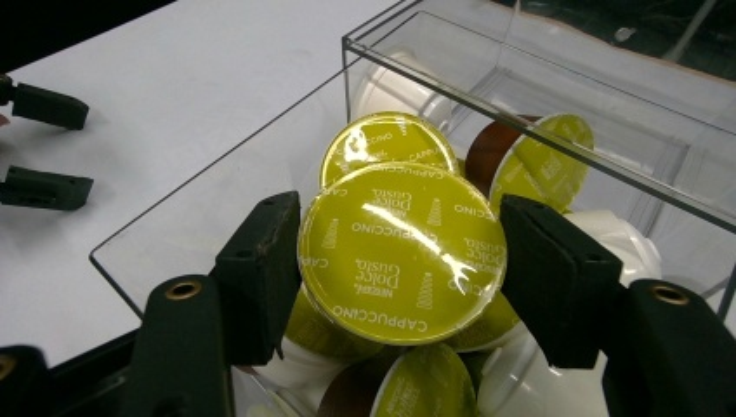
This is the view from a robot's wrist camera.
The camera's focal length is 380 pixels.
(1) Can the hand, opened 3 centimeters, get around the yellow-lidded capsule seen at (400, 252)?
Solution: No.
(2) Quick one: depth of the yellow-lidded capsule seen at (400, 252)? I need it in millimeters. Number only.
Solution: 88
